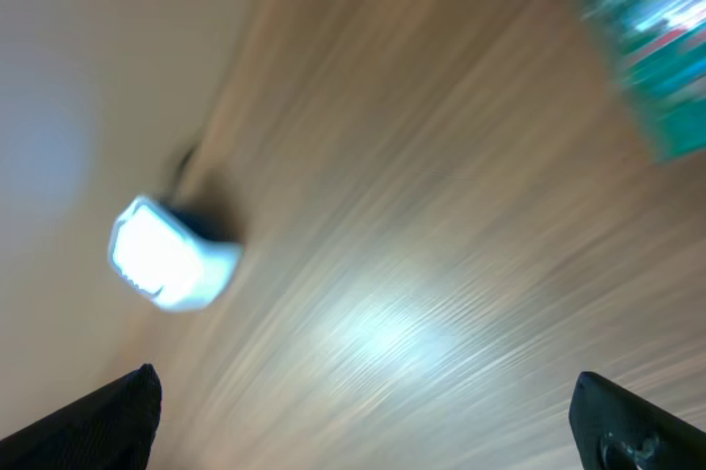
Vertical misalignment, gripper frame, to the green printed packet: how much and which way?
up by 5.7 cm

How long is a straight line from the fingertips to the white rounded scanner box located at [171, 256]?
approx. 44.8 cm

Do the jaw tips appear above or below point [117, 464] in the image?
above

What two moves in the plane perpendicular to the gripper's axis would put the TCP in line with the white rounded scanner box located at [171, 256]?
left by 22.5 cm, down by 15.2 cm

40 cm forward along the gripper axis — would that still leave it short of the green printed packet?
nope

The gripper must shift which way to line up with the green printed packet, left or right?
right

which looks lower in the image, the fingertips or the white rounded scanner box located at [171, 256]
the fingertips

